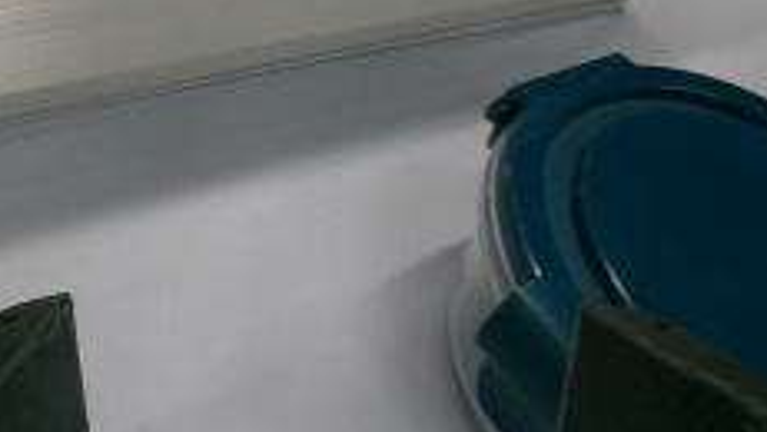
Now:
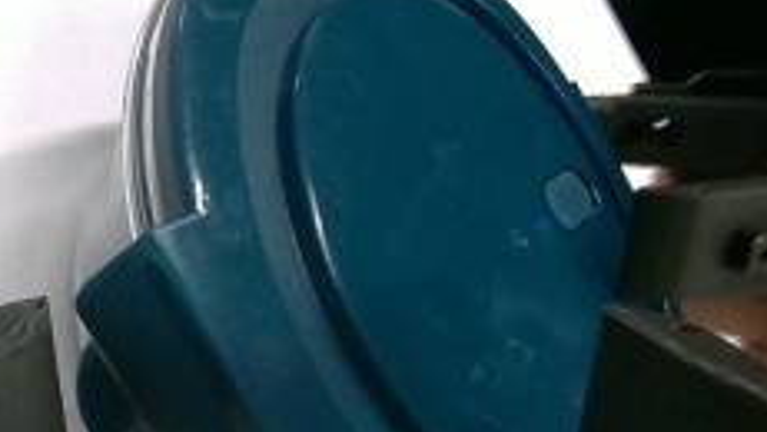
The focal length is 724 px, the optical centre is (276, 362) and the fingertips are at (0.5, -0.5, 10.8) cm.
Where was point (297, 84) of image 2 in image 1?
[582, 194]
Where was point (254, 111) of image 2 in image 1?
[557, 216]
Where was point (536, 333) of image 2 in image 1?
out of view
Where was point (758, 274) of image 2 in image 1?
out of view
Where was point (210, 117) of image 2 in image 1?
[532, 227]
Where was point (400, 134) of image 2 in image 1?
[663, 209]
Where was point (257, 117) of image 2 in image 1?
[559, 219]
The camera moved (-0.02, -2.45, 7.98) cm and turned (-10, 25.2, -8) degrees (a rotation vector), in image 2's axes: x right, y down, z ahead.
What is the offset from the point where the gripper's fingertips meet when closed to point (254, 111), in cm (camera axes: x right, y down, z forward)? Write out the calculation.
Same point in image 1: (557, 216)
Lens distortion: small, but the point shifts too little to triangulate reliably
Depth by eye: about 10.5 cm
Right of the camera = (x - centre x) * depth / focal length = (254 - 276) * 10.5 / 724 = -0.3 cm
Down from the camera = (y - centre y) * depth / focal length = (111 - 362) * 10.5 / 724 = -3.6 cm
Offset = (right, down, depth) - fingertips = (-0.3, -3.6, 10.5) - (0.5, -0.5, 10.8) = (-0.8, -3.1, -0.3) cm
If I closed now, would that point be between the fingertips? no
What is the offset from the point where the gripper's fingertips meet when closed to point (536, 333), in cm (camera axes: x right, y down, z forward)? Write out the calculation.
Same point in image 1: out of view, so can't triangulate
Depth by eye: about 13.1 cm
Right of the camera = (x - centre x) * depth / focal length = (536 - 276) * 13.1 / 724 = 4.7 cm
Down from the camera = (y - centre y) * depth / focal length = (333 - 362) * 13.1 / 724 = -0.5 cm
Offset = (right, down, depth) - fingertips = (4.7, -0.5, 13.1) - (0.5, -0.5, 10.8) = (4.2, 0.0, 2.3) cm
If I closed now, would that point be between the fingertips? no
